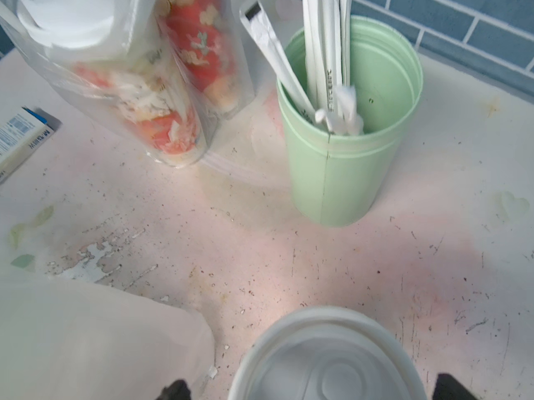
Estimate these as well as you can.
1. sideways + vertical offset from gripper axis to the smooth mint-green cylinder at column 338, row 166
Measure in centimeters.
right by 2.4 cm, then up by 3.3 cm
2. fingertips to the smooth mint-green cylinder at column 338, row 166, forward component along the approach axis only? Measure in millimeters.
148 mm
